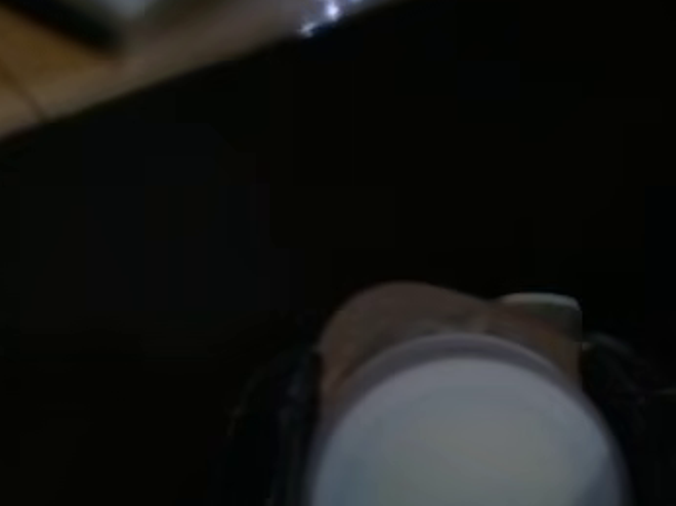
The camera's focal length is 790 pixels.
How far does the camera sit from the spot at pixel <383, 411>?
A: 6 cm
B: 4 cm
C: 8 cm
C
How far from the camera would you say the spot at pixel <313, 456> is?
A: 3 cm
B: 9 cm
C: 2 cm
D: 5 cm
B
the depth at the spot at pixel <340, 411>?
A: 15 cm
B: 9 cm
B
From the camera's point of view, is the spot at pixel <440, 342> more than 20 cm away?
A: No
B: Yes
A
